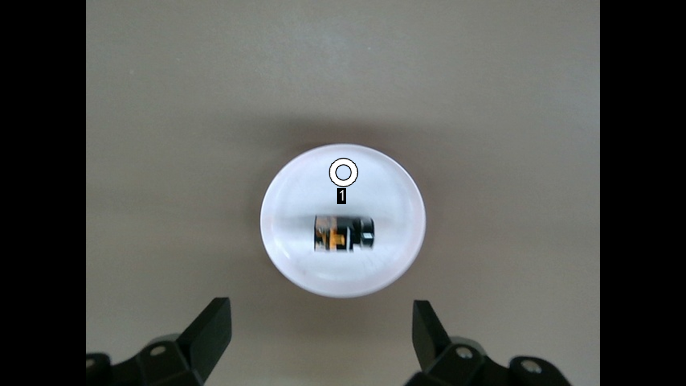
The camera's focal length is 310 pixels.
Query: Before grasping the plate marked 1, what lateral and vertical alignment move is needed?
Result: right: 0.4 in, up: 2.5 in
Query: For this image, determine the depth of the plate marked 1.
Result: roughly 13.7 in
